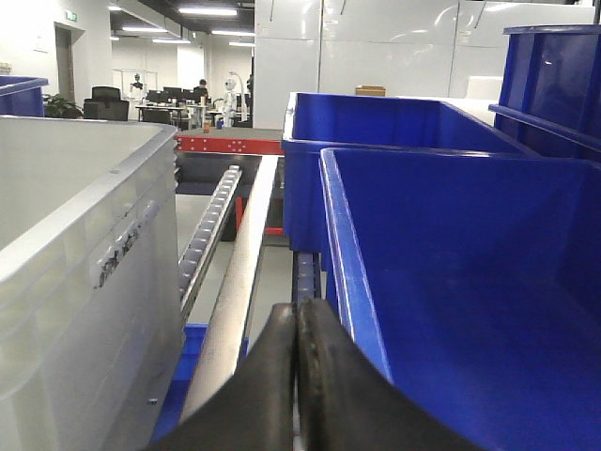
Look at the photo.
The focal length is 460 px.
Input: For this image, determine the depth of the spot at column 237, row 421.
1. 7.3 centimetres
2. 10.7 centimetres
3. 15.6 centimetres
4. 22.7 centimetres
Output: 1. 7.3 centimetres
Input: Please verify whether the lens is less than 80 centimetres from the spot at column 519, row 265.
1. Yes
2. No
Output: 1. Yes
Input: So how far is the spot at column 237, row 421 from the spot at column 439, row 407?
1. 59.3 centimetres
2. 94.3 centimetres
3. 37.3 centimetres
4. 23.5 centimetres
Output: 3. 37.3 centimetres
